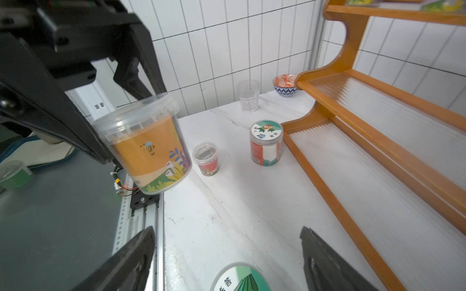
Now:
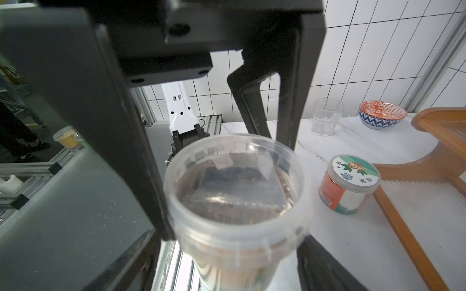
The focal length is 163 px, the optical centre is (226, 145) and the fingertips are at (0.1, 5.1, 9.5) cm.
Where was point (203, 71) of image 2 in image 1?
[91, 75]
